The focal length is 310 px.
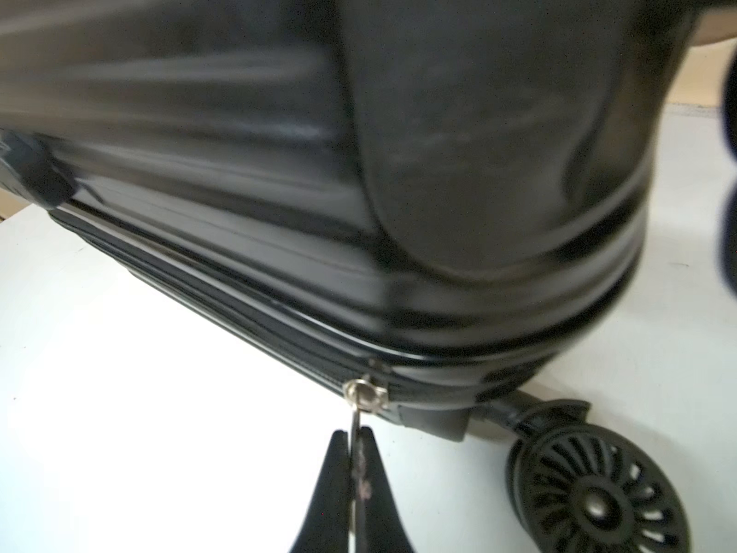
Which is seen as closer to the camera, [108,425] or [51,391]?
[108,425]

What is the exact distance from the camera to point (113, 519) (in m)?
0.172

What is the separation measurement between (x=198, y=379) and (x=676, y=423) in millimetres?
287

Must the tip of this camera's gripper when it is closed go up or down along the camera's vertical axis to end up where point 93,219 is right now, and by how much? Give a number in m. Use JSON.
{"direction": "up", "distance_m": 0.080}

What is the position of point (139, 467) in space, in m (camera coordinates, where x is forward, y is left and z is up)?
(0.188, 0.147, -0.115)

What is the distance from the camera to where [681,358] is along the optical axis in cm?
19.2

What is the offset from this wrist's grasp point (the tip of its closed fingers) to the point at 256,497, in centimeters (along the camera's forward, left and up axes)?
(7.6, 5.6, -6.7)

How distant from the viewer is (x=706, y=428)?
0.171 metres

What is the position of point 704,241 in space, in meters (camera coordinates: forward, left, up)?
(0.236, -0.231, 0.023)

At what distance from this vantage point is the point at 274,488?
173mm

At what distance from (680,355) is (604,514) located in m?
0.113

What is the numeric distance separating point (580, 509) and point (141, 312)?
329 mm

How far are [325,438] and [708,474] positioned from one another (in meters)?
0.186

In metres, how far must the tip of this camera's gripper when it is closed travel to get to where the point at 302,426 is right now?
0.109

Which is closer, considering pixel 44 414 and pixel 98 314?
pixel 44 414

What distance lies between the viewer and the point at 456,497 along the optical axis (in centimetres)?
16.4

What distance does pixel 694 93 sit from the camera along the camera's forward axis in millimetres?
347

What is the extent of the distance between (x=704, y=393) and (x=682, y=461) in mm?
40

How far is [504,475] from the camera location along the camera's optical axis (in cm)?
16.7

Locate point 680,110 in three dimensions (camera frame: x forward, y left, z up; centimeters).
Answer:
(33.6, -30.9, 15.5)

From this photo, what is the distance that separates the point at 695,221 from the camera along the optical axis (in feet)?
0.810

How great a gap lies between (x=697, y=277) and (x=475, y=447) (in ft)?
0.596

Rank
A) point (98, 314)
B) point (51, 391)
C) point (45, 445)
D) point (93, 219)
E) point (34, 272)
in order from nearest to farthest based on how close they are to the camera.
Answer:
point (93, 219) < point (45, 445) < point (51, 391) < point (98, 314) < point (34, 272)

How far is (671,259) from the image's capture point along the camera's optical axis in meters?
0.230

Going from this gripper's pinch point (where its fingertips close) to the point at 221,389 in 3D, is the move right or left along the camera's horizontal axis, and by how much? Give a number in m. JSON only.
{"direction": "left", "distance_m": 0.097}

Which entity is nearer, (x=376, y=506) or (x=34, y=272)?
(x=376, y=506)

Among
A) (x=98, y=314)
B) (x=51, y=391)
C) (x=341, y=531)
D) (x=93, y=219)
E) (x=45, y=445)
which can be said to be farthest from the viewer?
(x=98, y=314)
